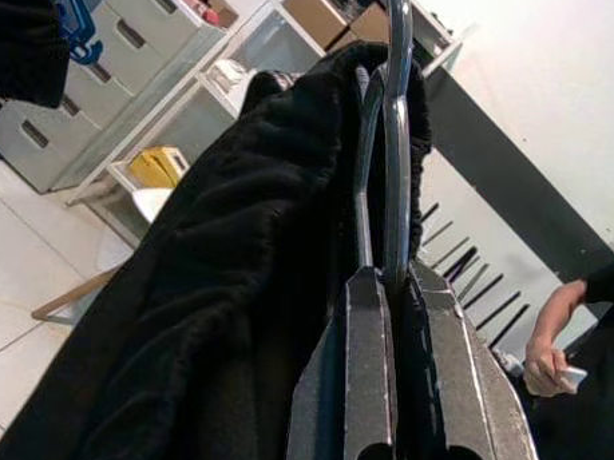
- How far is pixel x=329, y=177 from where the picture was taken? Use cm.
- Approx. 15.0 centimetres
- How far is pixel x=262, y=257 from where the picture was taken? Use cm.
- Approx. 13.7 centimetres
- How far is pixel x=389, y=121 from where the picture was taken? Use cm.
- Approx. 10.4 centimetres
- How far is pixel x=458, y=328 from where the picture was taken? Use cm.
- Approx. 8.0 centimetres
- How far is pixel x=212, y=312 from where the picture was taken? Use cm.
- Approx. 11.1 centimetres
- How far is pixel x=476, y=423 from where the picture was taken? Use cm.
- Approx. 6.5 centimetres
